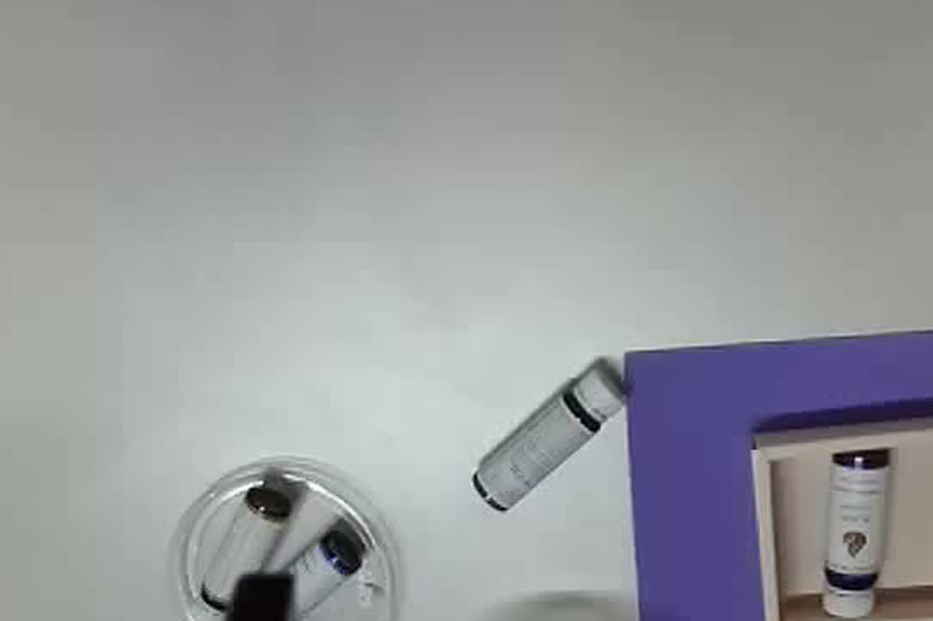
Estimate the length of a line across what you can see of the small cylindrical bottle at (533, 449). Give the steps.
Real span: about 8.5 cm
Endpoints: (482, 495), (617, 376)
Span in pixels = sqrt((617 - 482)^2 + (495 - 376)^2) = 180 px
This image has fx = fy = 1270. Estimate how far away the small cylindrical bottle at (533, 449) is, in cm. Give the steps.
Distance = focal length * real span / span in pixels = 1270 * 8.5 / 180 = 60.0 cm
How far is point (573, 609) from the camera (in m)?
0.63
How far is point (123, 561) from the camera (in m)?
0.67
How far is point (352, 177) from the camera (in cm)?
58.1
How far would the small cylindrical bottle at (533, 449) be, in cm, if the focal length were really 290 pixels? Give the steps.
Distance = focal length * real span / span in pixels = 290 * 8.5 / 180 = 13.7 cm
